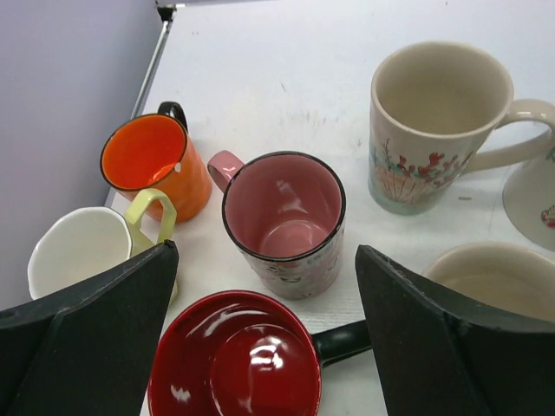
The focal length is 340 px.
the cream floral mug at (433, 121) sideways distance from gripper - 6 inches right
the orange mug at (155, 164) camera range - 15 inches
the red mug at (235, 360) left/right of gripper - left
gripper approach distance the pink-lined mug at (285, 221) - 5 inches
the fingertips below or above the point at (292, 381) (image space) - above
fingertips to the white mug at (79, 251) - 8 inches
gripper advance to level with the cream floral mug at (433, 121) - 7 inches
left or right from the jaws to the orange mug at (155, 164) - left
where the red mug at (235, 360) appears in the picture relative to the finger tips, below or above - below
